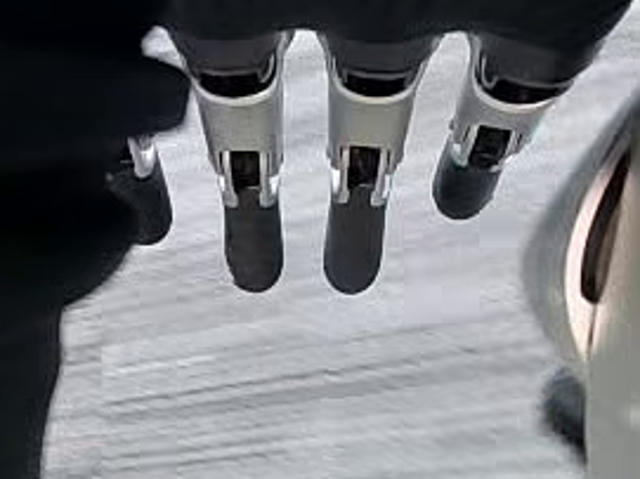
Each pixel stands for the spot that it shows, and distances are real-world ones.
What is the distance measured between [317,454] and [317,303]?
141 millimetres

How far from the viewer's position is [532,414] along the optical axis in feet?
1.88

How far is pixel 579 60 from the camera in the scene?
99 mm

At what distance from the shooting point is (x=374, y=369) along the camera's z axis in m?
0.64

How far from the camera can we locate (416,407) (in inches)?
24.12

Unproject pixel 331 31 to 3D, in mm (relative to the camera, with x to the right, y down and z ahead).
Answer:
(1, -22, 79)

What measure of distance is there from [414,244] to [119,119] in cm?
60.8

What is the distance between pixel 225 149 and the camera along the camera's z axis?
0.14 m

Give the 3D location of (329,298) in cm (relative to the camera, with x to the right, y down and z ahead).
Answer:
(0.8, 5.7, 67.5)

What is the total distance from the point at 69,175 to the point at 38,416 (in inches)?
0.85

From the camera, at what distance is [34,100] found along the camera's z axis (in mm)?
49

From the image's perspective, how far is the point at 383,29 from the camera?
0.08 m

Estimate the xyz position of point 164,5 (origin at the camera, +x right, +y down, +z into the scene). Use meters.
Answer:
(-0.012, -0.018, 0.056)

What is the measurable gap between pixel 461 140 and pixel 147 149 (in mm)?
58

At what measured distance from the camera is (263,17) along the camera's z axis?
0.07 meters

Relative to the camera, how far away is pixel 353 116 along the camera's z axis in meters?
0.12
